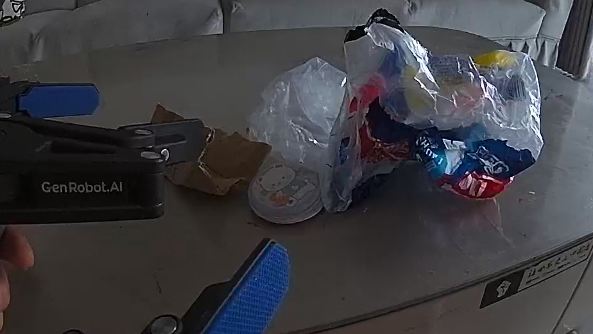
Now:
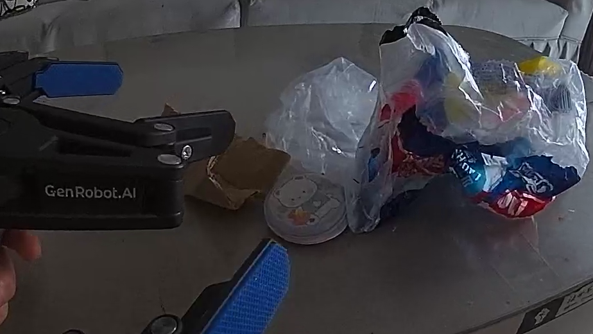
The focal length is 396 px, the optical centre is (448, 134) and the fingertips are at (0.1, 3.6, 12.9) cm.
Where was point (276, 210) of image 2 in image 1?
[258, 194]
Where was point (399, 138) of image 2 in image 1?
[367, 127]
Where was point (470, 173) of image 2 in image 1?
[433, 158]
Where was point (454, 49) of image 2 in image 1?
[410, 45]
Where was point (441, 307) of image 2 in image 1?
[407, 278]
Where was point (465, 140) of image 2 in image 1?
[425, 126]
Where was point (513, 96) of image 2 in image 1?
[467, 86]
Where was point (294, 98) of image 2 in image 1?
[274, 95]
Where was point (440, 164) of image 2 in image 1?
[405, 150]
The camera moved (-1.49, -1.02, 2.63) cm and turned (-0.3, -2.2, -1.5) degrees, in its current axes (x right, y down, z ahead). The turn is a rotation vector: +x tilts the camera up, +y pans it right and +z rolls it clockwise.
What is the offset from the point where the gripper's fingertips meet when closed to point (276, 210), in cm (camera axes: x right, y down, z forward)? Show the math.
Match in image 1: (258, 194)
Lens distortion: significant, but it mostly cancels in the depth
Corrected for the turn = (258, 194) rotated by (0.3, 2.2, 1.5) degrees = (275, 186)
Parallax in y = 186 − 210 = -24 px
Pixels from centre = 186 − 134 = 52 px
Depth = (focal length × move down − pixels from centre × move ahead) / parallax = (396 × (-1.02) − 52 × 2.63) / (-24) = (-403.92 − 136.76) / (-24) = -540.68 / (-24) = 22.5 cm
Right of the camera ≈ -10.7 cm
Down from the camera ≈ 4.7 cm
Offset = (right, down, depth) − fingertips = (-10.7, 4.7, 22.5) − (0.1, 3.6, 12.9) = (-10.8, 1.1, 9.6) cm
Is that point where the fingertips would close? no
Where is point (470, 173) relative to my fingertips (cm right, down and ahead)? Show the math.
Match in image 1: (433, 158)
Lens distortion: small
Corrected for the turn = (433, 158) rotated by (0.3, 2.2, 1.5) degrees = (448, 156)
Parallax in x = 448 − 470 = -22 px
Pixels from centre = 448 − 448 = 0 px
Depth = (focal length × move right − pixels from centre × move ahead) / parallax = (396 × (-1.49) − 0 × 2.63) / (-22) = (-590.04 − 0) / (-22) = -590.04 / (-22) = 26.8 cm
Right of the camera = (x − centre x) × depth / focal length = (470 − 448) × 26.8 / 396 = 1.5 cm
Down from the camera = (y − centre y) × depth / focal length = (173 − 134) × 26.8 / 396 = 2.6 cm
Offset = (right, down, depth) − fingertips = (1.5, 2.6, 26.8) − (0.1, 3.6, 12.9) = (1.4, -1.0, 13.9) cm
Is that point where the fingertips would close? no
